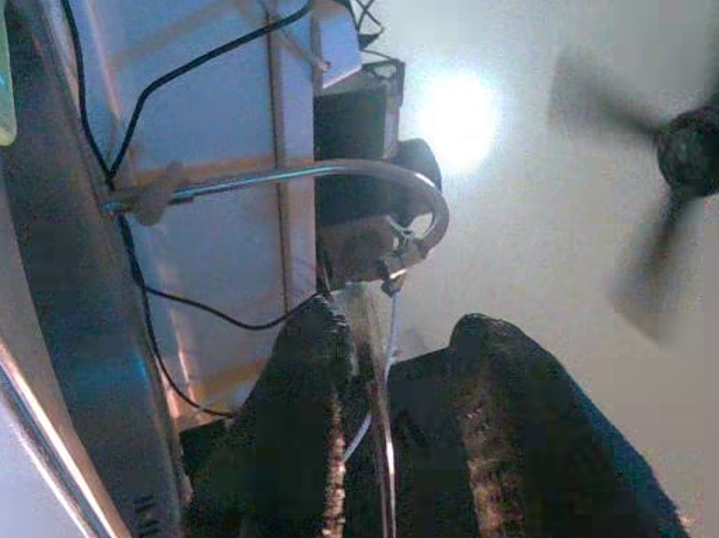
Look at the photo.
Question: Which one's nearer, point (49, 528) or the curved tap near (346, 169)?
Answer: point (49, 528)

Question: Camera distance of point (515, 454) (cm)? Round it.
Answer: 7 centimetres

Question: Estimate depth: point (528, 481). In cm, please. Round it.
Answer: 7 centimetres

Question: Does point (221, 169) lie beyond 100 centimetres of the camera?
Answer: nope

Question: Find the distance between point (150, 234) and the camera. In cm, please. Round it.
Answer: 64 centimetres

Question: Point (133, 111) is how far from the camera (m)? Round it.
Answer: 0.51 metres

